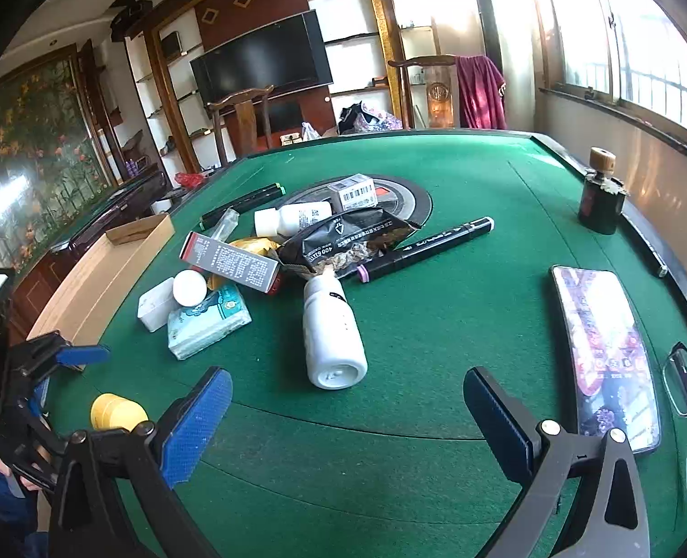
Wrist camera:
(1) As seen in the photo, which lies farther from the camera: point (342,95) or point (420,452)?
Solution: Point (342,95).
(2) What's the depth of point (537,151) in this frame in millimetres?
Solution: 420 mm.
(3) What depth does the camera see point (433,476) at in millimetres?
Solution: 114 mm.
